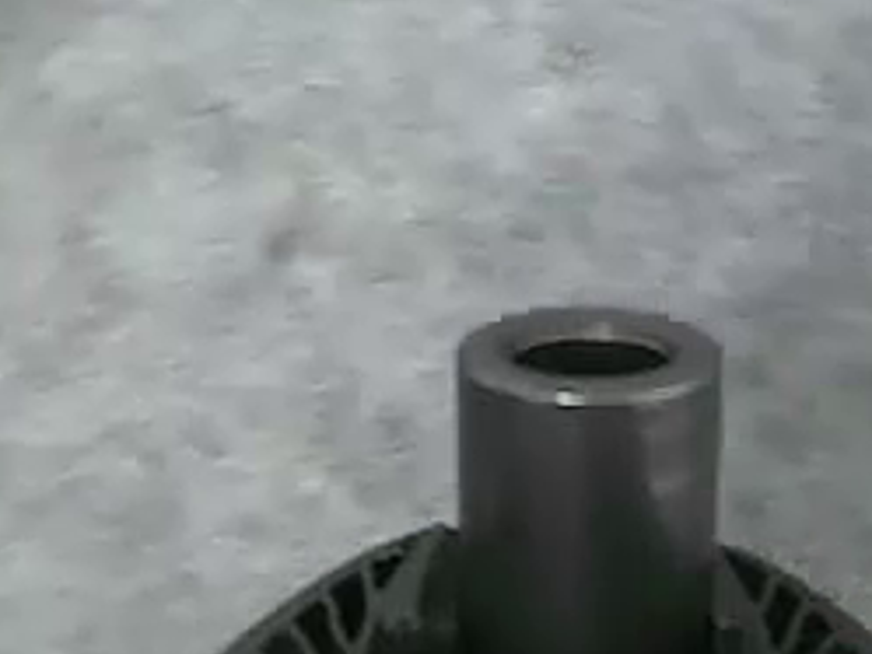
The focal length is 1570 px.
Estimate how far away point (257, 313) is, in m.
0.24
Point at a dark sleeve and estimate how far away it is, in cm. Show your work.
Location: (590, 477)
Edge pixels: (464, 575), (712, 575)
Size in the image = 712 − 464 = 248 px
Real size ≈ 1.9 cm
Distance from the camera = focal length × real size ÷ size in the image = 1570 × 1.9 ÷ 248 = 12.0 cm
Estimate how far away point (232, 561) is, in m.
0.22
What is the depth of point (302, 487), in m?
0.23
